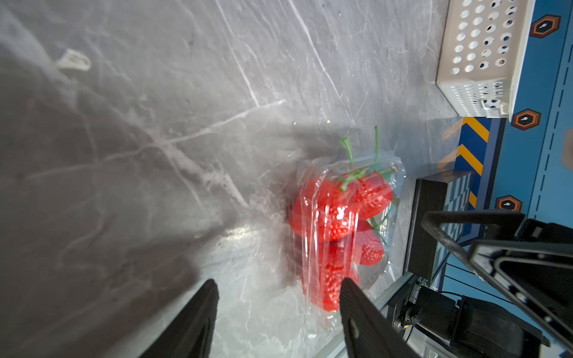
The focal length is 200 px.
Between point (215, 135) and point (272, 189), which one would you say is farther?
point (272, 189)

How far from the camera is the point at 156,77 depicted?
0.078 meters

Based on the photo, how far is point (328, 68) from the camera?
143mm

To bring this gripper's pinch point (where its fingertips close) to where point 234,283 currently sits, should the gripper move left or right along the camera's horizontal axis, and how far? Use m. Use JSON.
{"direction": "left", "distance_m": 0.027}

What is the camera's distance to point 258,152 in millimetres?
114

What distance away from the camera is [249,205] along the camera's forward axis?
0.115 meters

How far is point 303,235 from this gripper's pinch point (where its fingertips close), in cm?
3.9

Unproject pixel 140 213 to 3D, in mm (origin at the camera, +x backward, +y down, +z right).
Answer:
(-81, 14, -57)

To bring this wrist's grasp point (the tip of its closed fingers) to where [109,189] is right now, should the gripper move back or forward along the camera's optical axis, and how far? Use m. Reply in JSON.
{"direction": "back", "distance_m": 0.022}

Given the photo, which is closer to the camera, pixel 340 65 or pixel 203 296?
pixel 203 296

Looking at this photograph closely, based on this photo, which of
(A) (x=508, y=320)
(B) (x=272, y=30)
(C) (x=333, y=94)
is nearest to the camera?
(B) (x=272, y=30)

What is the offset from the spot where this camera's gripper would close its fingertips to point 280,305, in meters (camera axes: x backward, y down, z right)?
(-0.050, 0.038, -0.001)

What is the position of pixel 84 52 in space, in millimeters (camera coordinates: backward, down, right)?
(-65, -38, -63)

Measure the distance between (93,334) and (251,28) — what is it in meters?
0.141

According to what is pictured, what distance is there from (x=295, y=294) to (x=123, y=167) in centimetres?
13.8

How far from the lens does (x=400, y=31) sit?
0.683 feet

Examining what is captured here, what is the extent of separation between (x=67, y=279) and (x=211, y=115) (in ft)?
0.253

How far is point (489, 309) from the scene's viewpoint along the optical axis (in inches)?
12.16

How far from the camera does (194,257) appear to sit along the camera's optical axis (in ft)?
0.322

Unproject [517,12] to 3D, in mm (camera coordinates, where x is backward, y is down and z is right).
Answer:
(-247, -190, 293)

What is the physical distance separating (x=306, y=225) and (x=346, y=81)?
111mm

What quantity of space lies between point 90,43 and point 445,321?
0.503m

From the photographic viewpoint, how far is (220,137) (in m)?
0.098

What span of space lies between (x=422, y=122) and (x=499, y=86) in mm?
101

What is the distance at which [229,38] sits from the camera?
95 millimetres

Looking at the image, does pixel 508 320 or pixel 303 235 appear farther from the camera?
pixel 508 320

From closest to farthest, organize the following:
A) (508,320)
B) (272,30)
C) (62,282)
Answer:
(62,282), (272,30), (508,320)
